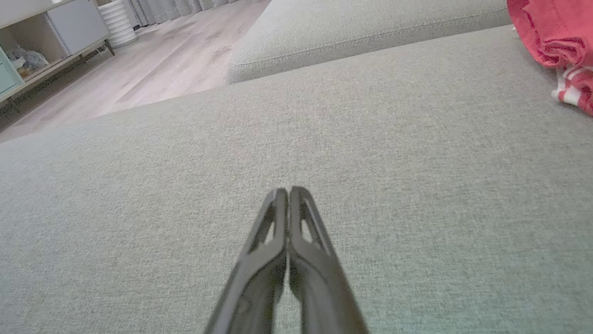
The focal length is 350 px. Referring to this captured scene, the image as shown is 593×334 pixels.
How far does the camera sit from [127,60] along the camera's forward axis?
2603 millimetres

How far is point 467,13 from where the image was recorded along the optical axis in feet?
1.833

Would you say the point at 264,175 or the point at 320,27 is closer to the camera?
the point at 264,175

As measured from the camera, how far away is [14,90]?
6.474ft

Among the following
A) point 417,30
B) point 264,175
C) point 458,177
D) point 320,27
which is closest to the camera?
point 458,177

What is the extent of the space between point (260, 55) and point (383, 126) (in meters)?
0.447

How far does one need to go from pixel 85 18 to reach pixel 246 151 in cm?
302.4

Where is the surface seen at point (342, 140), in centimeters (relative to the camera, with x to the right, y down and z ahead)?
(3.2, -1.9, 25.3)

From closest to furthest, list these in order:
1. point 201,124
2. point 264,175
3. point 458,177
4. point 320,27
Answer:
point 458,177 < point 264,175 < point 201,124 < point 320,27

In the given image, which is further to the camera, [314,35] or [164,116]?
[314,35]

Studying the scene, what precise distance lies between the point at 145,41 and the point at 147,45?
22.9cm

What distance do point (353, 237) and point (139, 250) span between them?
133 millimetres

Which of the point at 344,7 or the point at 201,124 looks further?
the point at 344,7

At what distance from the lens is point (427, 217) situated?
18.3cm

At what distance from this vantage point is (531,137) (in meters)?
0.211

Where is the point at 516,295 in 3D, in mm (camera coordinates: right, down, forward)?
(91, 53, 145)

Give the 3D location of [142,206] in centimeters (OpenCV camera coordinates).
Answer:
(-11.2, 2.9, 25.1)

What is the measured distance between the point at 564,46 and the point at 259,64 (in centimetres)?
48.7

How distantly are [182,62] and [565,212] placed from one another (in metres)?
2.200

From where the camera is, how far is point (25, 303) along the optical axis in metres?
0.208

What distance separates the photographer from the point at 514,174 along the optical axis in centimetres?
19.2

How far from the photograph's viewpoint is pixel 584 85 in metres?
0.216

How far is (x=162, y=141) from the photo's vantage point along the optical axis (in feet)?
1.073
